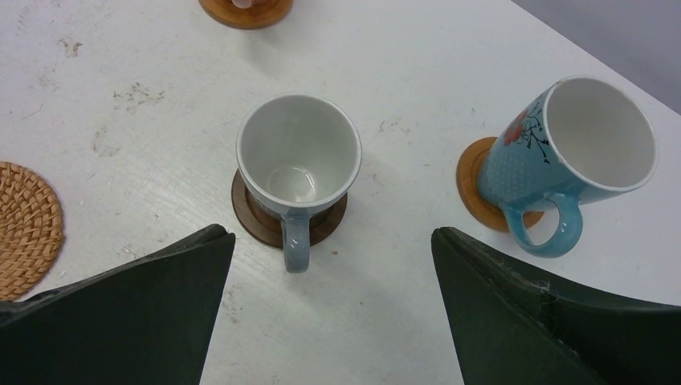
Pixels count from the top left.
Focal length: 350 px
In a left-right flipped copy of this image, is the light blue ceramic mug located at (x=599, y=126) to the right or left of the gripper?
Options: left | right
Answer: left
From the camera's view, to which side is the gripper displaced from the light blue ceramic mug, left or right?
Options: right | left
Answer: left
